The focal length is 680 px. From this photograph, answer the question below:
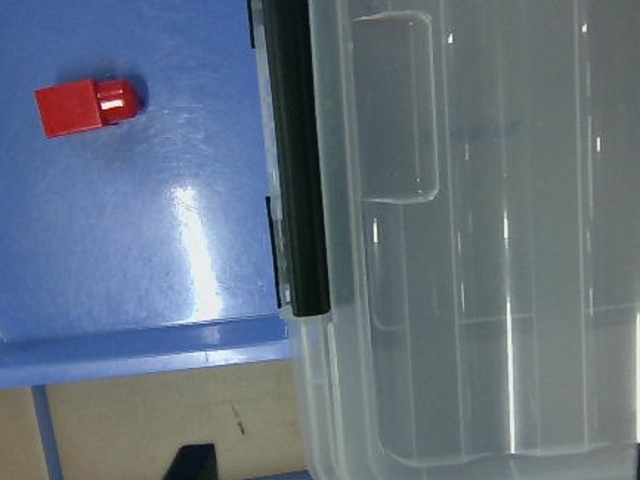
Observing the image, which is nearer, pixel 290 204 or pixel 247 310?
pixel 290 204

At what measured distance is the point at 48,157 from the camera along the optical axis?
0.478 m

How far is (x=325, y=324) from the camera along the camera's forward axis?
0.322 metres

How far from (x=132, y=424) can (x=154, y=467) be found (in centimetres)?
3.7

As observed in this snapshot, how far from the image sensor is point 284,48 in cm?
29.6

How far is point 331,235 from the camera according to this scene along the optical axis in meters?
0.314

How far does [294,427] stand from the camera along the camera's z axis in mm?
514

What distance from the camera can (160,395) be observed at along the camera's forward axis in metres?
0.511

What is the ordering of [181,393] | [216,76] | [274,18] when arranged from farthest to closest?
[181,393] > [216,76] > [274,18]

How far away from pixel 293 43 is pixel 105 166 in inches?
9.02

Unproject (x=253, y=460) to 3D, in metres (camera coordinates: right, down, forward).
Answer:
(-0.048, 0.162, 0.519)

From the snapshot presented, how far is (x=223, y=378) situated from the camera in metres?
0.508

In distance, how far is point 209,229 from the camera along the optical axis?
486 mm

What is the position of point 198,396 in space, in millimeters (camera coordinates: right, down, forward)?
(-87, 113, 510)

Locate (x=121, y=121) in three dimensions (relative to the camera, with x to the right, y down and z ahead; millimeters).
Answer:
(-134, -80, 473)

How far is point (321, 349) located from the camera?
1.061 ft

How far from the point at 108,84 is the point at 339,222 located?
0.718 feet

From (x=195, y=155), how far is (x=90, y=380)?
0.586 feet

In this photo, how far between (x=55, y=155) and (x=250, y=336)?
0.592ft

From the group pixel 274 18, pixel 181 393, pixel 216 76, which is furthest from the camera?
pixel 181 393

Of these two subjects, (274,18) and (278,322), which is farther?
(278,322)

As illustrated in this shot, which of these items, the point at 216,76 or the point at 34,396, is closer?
the point at 216,76

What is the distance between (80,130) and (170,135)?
2.24 inches
